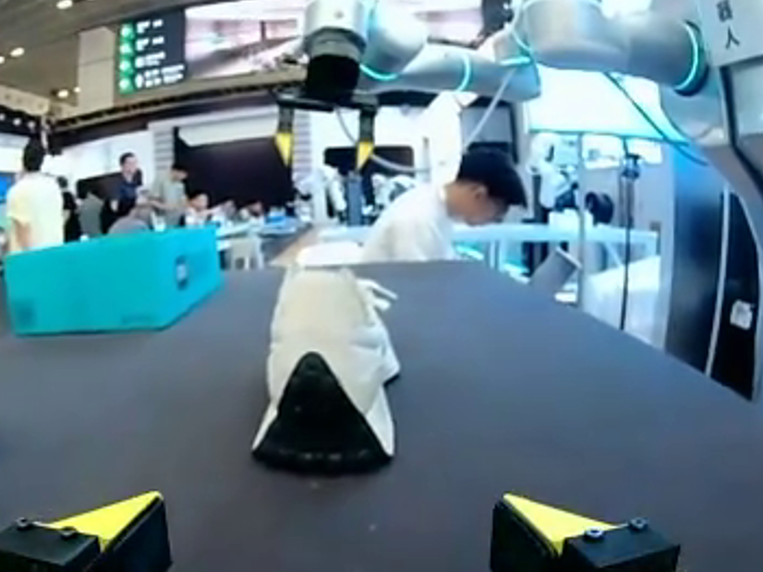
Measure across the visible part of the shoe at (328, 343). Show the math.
True size: about 12.4 cm
Endpoints: (322, 472), (332, 269)
Apparent size = sqrt((332 - 322)^2 + (472 - 269)^2) = 203 px
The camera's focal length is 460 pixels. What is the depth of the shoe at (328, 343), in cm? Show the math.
Depth = focal length * true size / apparent size = 460 * 12.4 / 203 = 28.1 cm
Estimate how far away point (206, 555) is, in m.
0.207
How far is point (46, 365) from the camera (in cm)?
50.6
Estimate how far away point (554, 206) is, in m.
2.456
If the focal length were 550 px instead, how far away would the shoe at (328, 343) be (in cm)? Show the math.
Depth = focal length * true size / apparent size = 550 * 12.4 / 203 = 33.6 cm
